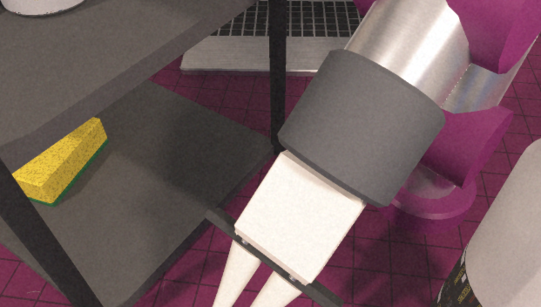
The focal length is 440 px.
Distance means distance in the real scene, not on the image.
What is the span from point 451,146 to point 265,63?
1.123 feet

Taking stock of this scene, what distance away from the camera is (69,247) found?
43.2cm

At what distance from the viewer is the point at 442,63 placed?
0.214 meters

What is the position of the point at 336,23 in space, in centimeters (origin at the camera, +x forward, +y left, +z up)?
(71.8, -10.8, 21.1)

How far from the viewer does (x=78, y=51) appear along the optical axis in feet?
0.970

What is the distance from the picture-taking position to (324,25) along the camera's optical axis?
0.713 metres

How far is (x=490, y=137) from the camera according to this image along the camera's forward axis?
35.8 cm

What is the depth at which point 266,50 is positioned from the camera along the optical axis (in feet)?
2.194

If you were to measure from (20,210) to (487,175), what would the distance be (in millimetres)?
473

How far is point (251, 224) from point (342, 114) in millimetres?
81

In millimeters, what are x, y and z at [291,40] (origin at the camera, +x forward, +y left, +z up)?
(686, -33, 176)

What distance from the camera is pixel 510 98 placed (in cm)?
60.3

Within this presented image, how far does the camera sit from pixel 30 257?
16.72 inches

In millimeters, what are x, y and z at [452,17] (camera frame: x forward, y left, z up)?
(209, -87, 64)

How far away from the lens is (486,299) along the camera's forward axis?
236 mm

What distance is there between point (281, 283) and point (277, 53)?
250mm
